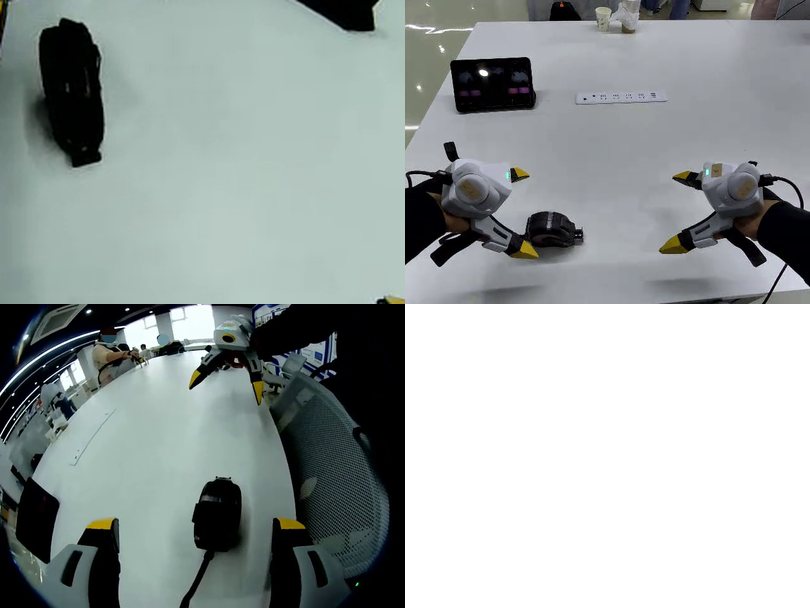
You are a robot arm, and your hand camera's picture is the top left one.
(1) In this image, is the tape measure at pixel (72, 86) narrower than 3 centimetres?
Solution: No
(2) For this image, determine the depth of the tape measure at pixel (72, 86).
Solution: Looks like 26.2 centimetres.
